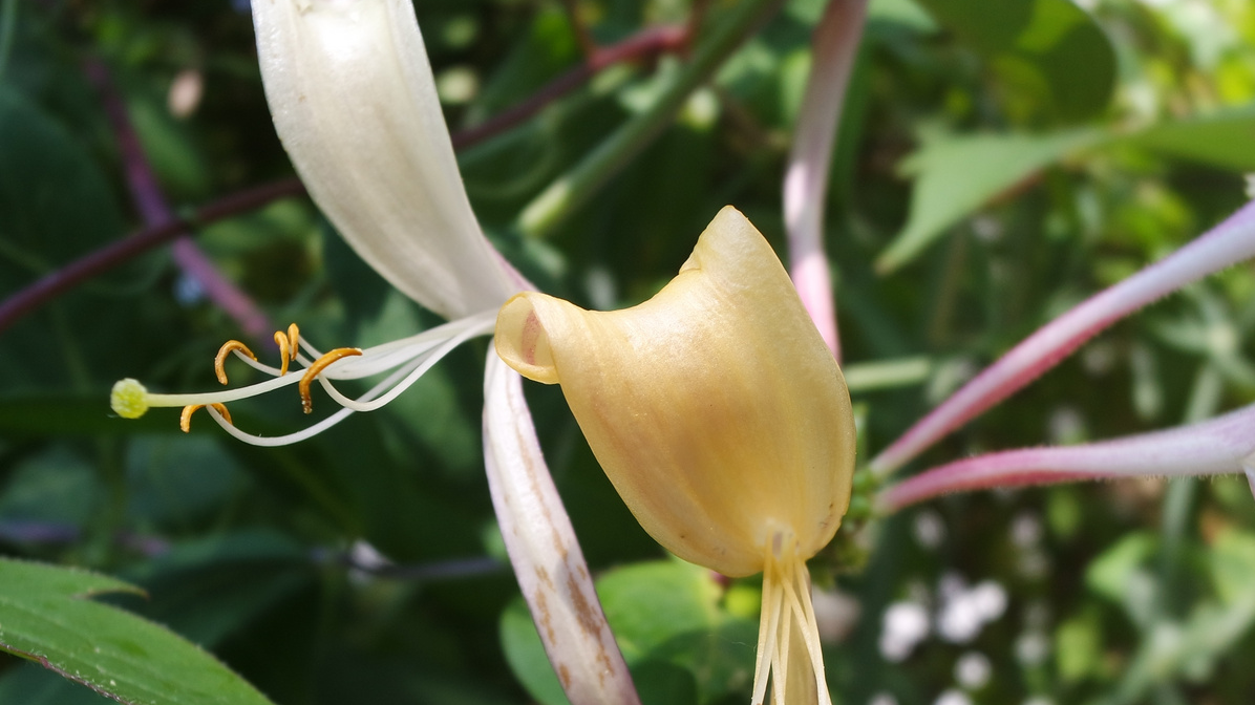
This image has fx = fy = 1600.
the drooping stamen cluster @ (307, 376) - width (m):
0.005
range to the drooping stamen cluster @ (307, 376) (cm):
7.4
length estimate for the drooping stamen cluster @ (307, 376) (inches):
0.7
